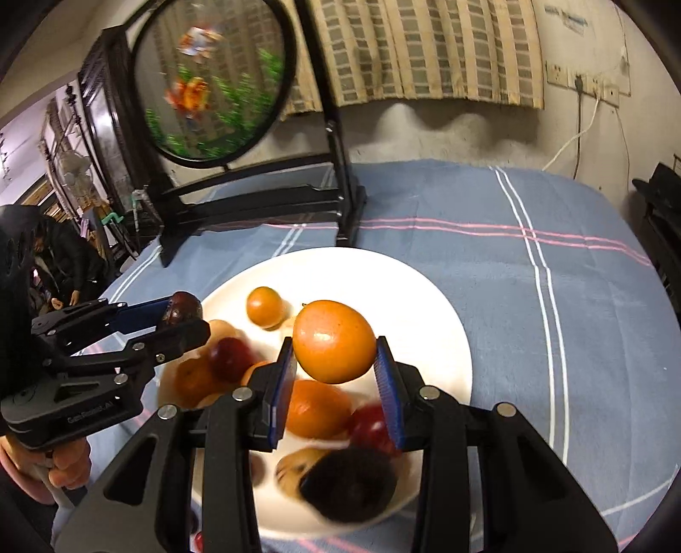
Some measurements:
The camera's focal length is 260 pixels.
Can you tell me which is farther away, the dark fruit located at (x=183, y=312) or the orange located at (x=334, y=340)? I think the dark fruit.
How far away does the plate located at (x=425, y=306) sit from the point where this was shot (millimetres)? 195 mm from the camera.
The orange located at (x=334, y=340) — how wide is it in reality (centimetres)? Maybe 3.4 cm.
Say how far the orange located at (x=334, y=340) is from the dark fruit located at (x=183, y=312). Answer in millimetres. They're about 101 mm apart.
